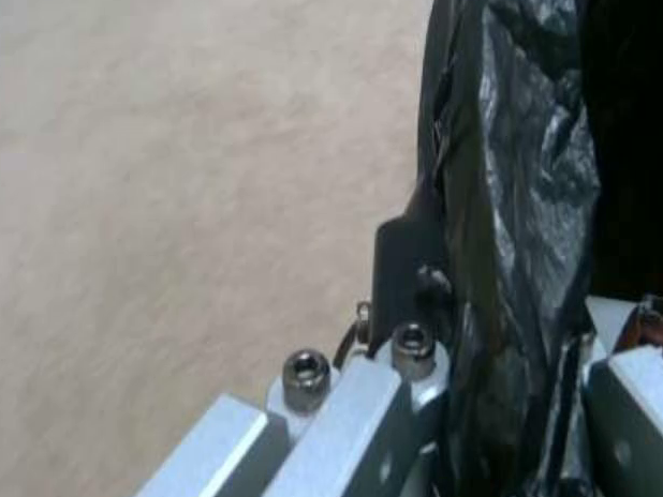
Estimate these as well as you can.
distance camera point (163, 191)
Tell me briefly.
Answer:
The depth is 0.657m.
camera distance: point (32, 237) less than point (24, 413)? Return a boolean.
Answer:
False
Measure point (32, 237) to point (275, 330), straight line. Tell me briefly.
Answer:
I'd say 0.332m.
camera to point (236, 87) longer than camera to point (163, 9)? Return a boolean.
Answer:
False
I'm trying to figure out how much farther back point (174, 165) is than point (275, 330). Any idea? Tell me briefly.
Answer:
I'd say 0.150m.
